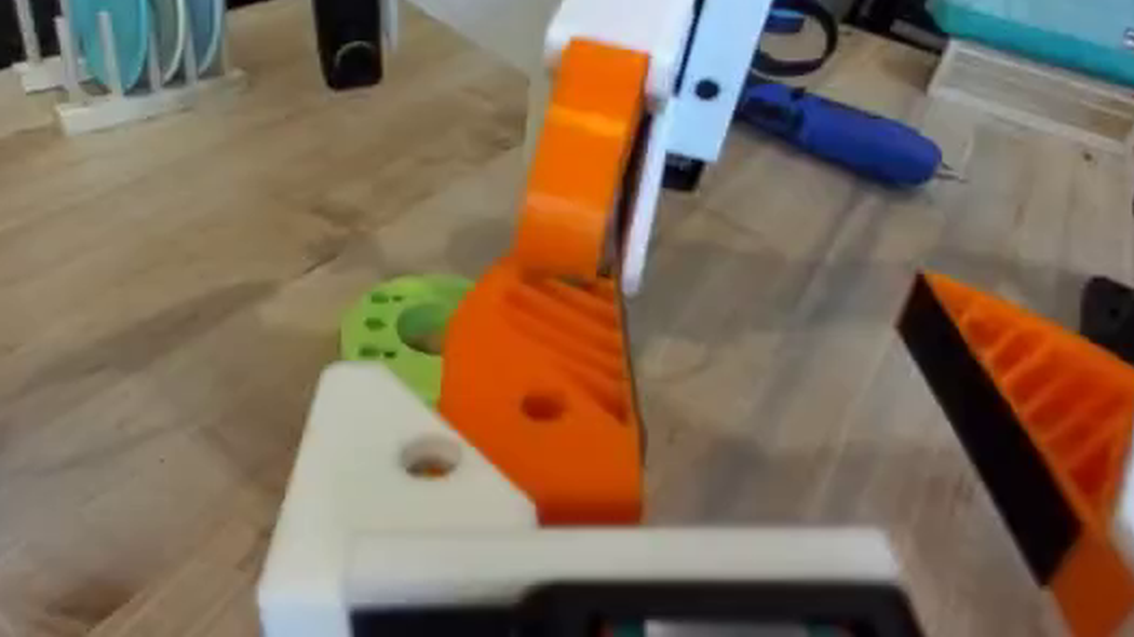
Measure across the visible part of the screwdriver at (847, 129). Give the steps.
Actual size ≈ 4.5 cm
Edge pixels: (835, 163), (856, 108)
Size in the image = √((856 - 835)² + (163 - 108)²) = 59 px
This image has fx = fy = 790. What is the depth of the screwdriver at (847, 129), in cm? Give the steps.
Depth = focal length · actual size / size in the image = 790 · 4.5 / 59 = 60.3 cm
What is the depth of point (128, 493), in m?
0.313
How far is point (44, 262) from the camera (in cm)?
41.3
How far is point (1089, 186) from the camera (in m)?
0.675
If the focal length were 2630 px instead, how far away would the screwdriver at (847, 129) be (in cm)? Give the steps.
Depth = focal length · actual size / size in the image = 2630 · 4.5 / 59 = 200.6 cm
